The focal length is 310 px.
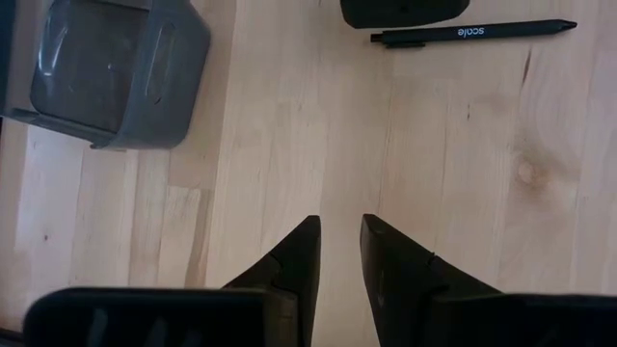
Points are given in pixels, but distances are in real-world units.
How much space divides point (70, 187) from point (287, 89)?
9.09 inches

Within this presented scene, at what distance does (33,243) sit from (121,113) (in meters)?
0.16

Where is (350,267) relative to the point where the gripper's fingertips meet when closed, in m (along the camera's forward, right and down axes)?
(0.141, 0.022, 0.054)

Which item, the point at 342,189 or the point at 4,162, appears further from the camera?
the point at 4,162

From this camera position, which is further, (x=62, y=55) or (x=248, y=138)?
(x=62, y=55)

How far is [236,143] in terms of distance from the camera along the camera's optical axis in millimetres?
269

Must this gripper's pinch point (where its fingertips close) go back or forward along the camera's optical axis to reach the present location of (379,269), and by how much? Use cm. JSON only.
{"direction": "back", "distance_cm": 2.9}

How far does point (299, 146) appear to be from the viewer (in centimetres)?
26.0

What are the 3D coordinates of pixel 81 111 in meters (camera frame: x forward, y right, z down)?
(0.295, -0.219, -0.062)

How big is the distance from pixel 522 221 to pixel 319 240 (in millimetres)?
206

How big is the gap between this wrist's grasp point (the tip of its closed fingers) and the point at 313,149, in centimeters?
15.4

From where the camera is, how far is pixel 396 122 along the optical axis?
0.25 meters

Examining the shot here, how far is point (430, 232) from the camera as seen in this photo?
240 mm

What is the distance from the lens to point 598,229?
0.718ft

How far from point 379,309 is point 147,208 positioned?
26.1 cm

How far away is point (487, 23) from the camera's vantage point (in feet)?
0.77

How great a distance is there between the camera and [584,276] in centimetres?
22.0

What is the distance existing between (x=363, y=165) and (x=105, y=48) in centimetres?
26.6

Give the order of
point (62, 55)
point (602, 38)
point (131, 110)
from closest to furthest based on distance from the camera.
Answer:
point (131, 110) → point (602, 38) → point (62, 55)

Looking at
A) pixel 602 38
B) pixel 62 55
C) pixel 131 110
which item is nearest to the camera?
pixel 131 110

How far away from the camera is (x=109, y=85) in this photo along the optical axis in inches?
11.45

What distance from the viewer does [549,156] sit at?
0.23 metres

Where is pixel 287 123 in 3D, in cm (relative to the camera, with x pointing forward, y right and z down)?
(26.2, -1.9, -4.4)

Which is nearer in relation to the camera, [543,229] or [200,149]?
[543,229]

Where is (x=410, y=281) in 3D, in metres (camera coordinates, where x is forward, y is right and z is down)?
(0.063, 0.020, 0.021)

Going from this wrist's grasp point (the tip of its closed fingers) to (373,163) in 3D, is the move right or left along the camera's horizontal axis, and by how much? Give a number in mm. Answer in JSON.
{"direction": "right", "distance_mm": 40}

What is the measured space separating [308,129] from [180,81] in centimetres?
10.8
